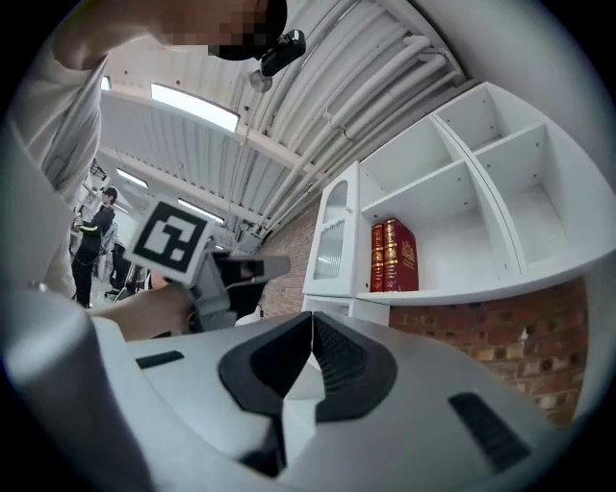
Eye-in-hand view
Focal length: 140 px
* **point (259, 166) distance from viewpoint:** 202cm.
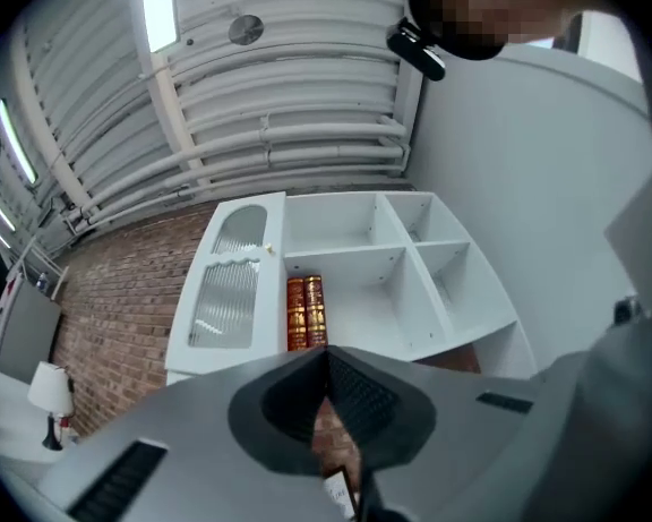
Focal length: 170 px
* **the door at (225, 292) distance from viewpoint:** 41cm.
